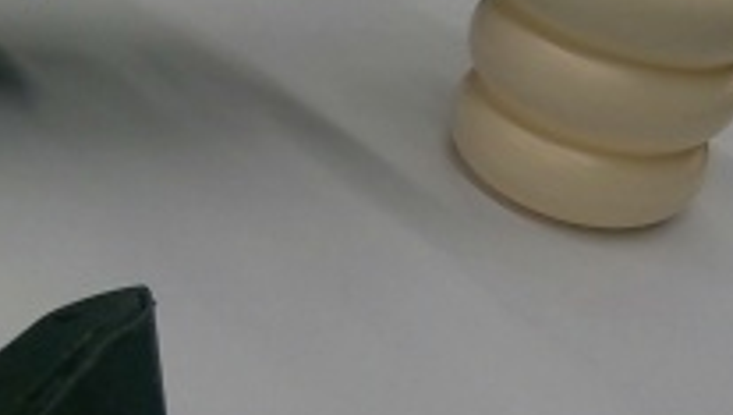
Question: Am I right that the point at <168, 118> is closer to the camera than the holder at <610, 58>, or not? Write 1 for yes and 0 for no.
Answer: 0

Question: How much is the distance from the holder at <610, 58> to the point at <217, 125>, in centimeters?
Answer: around 14.7 cm

Question: Of the point at <295, 168> and the point at <649, 83>, which lies nearer to the camera?
Answer: the point at <649, 83>

